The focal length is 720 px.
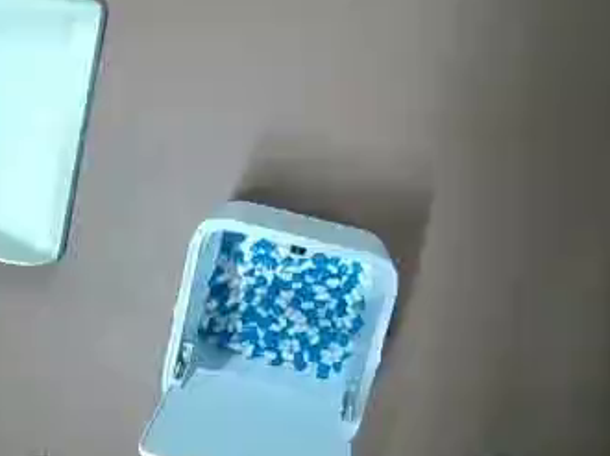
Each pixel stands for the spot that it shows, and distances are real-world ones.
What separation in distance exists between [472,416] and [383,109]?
0.290 m

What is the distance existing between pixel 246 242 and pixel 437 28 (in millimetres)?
239

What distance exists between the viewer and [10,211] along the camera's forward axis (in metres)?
0.632

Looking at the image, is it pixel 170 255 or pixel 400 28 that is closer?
pixel 400 28

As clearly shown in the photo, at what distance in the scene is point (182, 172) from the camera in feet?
2.037

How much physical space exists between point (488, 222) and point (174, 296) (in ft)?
0.932

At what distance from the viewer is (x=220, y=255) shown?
61.9cm

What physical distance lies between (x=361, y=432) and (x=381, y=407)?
0.103 ft

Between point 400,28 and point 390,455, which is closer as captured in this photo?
point 400,28

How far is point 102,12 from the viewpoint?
0.599 meters

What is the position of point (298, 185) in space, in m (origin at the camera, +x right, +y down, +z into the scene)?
(-0.005, -0.036, 0.620)

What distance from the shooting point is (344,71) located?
601 mm

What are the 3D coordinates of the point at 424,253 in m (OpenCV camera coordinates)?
(0.104, 0.023, 0.627)

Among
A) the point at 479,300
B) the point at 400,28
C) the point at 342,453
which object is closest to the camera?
the point at 342,453

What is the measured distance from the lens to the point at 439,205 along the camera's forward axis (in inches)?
24.39

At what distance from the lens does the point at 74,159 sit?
619 millimetres

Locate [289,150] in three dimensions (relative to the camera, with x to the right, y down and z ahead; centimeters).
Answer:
(-1.3, -6.6, 61.5)

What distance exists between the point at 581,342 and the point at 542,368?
4.1 centimetres

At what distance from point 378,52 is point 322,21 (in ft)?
0.172

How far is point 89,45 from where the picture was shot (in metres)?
0.602

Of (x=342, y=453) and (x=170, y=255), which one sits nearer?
(x=342, y=453)

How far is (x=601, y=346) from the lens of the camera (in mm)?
638

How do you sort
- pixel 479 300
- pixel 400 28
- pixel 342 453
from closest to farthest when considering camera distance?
pixel 342 453 → pixel 400 28 → pixel 479 300
